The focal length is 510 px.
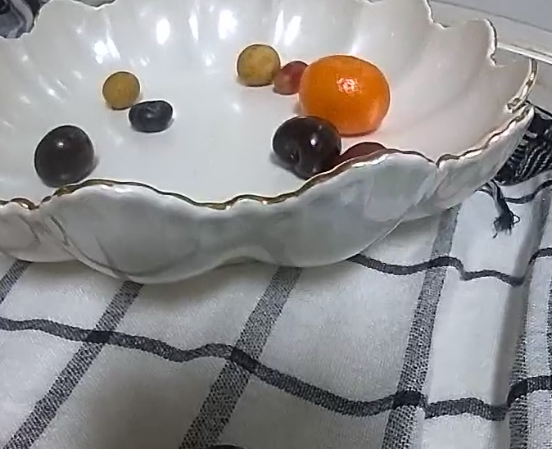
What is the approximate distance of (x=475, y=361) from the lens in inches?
5.98

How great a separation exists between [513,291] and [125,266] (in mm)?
142

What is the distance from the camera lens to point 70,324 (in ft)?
0.548

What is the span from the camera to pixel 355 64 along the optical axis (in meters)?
0.246

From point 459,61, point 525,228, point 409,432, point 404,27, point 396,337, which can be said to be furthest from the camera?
point 404,27

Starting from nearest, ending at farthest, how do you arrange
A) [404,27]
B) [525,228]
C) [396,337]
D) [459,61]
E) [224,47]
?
[396,337]
[525,228]
[459,61]
[404,27]
[224,47]

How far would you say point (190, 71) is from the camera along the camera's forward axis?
1.036 feet

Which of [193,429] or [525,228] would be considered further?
[525,228]

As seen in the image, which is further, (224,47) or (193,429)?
(224,47)

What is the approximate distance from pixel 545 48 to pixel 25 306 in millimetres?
352

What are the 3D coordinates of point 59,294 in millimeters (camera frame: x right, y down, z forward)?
(-82, 24, 179)

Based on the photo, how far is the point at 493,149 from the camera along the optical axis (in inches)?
5.52

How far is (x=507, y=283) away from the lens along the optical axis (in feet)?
0.606

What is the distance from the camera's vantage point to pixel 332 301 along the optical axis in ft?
0.570

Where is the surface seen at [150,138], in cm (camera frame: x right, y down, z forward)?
(-6.4, -4.7, 25.7)

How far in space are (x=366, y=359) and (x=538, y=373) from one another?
5.5cm

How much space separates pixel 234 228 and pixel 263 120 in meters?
0.159

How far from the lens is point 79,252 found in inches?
5.42

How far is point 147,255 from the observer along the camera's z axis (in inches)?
5.21

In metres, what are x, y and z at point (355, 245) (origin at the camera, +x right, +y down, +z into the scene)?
(0.024, 0.006, 0.153)

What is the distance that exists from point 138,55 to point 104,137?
0.083 m

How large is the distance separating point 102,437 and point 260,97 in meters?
0.219

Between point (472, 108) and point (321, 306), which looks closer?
point (321, 306)
